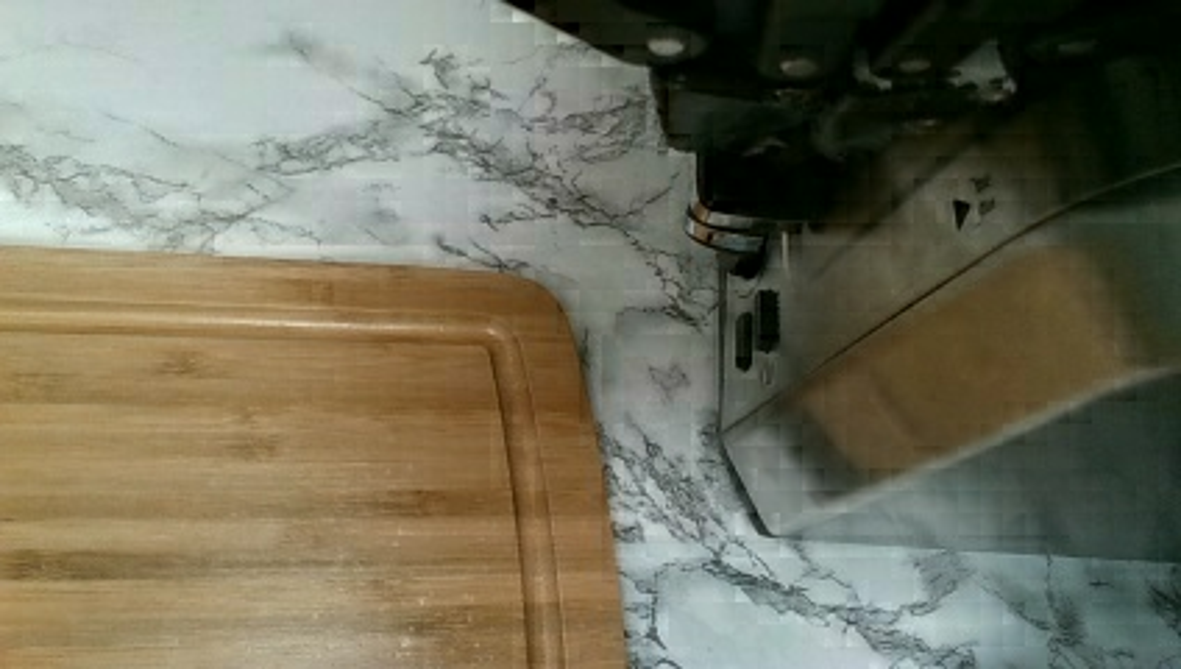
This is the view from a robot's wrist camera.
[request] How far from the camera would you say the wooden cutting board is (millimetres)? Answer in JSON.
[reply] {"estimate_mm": 222}
